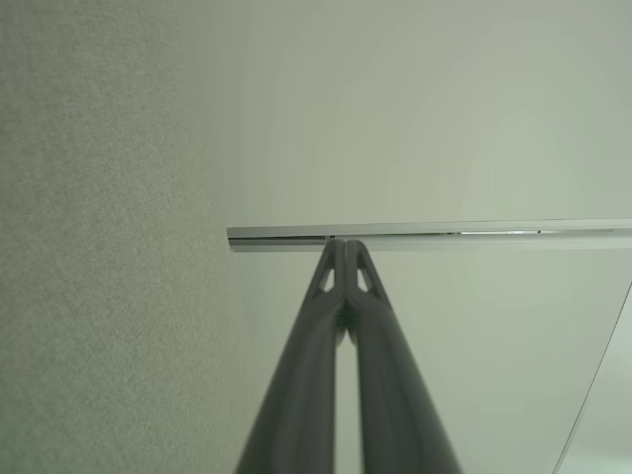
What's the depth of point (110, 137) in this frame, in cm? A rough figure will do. Point (110, 137) sits about 22 cm away.
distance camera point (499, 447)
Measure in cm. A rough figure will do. That's 105 cm.
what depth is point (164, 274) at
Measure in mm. 280 mm from the camera.
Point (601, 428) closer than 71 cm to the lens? no
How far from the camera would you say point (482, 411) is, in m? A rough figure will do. Looks like 0.98 m.
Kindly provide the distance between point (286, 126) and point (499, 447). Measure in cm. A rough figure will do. It comes to 125 cm.
